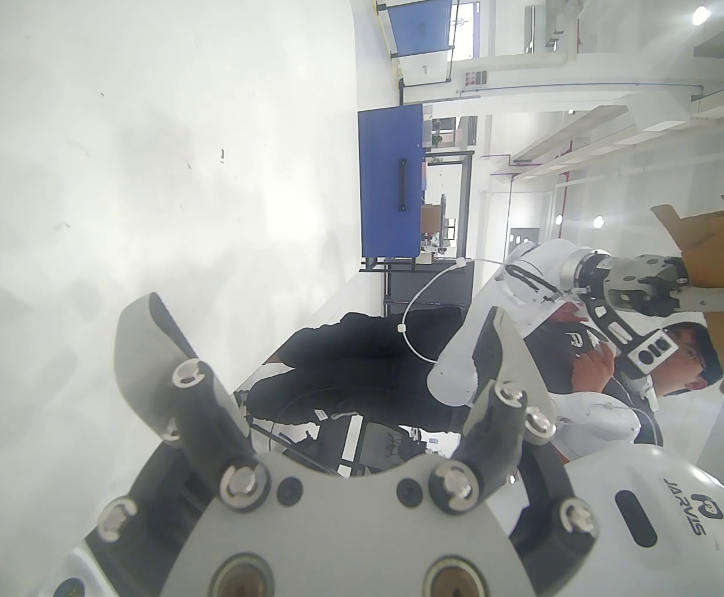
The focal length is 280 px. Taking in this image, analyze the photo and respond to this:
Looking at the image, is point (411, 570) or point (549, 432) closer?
point (411, 570)

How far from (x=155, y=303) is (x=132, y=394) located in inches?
1.29

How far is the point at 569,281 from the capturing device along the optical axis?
38.3 centimetres

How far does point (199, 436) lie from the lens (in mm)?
65

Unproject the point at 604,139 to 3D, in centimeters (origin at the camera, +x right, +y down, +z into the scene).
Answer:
(482.5, -316.3, 539.5)

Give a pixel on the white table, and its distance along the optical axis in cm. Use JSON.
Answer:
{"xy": [161, 133], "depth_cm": 17.5}

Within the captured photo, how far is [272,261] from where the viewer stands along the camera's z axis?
0.320m

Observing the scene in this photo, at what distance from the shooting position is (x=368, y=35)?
3.331 m

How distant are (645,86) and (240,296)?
297.05 inches

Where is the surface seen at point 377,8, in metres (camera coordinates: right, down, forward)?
(0.222, -4.004, 3.644)

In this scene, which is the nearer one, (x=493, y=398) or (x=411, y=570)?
(x=411, y=570)

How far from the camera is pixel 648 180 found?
5.161m

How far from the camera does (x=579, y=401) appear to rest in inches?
21.23

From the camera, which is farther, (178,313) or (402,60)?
(402,60)

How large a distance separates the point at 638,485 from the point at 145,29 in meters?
0.653

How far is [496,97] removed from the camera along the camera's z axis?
515.8cm

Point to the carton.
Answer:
(713, 239)

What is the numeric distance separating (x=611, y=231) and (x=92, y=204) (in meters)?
7.988

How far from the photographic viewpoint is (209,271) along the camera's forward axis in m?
0.225
